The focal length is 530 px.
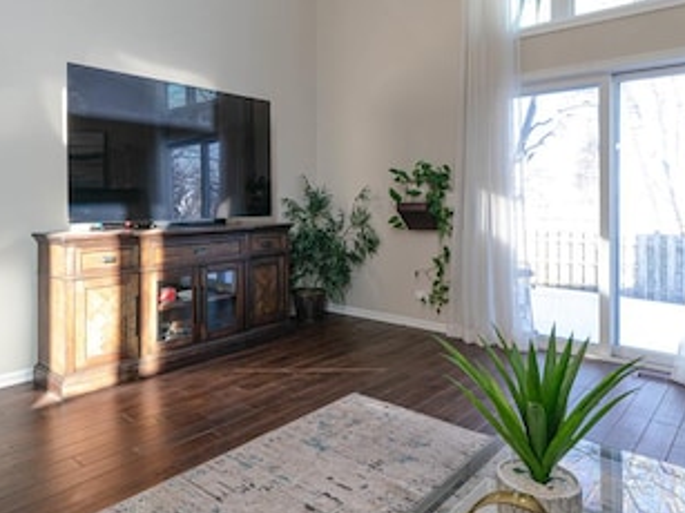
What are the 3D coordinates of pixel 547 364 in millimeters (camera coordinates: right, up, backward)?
(473, -238, -1298)

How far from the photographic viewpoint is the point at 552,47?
12.1 feet

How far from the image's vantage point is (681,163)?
3417mm

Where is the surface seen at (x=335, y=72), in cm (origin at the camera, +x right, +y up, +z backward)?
(-8, 180, -487)

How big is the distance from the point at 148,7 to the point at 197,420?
2.82m

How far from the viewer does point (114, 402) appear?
2959 millimetres

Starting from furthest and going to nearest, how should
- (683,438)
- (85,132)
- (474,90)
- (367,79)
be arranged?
(367,79) → (474,90) → (85,132) → (683,438)

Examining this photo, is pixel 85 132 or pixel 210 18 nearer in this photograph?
pixel 85 132

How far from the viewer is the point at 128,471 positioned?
2.26 m

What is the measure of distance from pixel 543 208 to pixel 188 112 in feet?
9.03

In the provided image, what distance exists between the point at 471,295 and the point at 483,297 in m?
0.09

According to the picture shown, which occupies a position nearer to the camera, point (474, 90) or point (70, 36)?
point (70, 36)

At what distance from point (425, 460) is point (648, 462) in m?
0.88

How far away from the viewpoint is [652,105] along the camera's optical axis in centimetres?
349

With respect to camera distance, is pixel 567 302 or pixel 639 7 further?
pixel 567 302

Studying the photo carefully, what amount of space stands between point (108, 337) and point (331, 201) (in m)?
2.50

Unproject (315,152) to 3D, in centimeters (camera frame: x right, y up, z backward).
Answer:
(-28, 106, -507)

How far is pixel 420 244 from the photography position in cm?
454

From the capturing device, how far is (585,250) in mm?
3868

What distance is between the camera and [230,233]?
3.84m

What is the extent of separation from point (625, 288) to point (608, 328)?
30 cm

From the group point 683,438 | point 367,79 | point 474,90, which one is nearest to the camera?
point 683,438

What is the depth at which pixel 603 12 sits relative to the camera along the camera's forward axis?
11.3ft
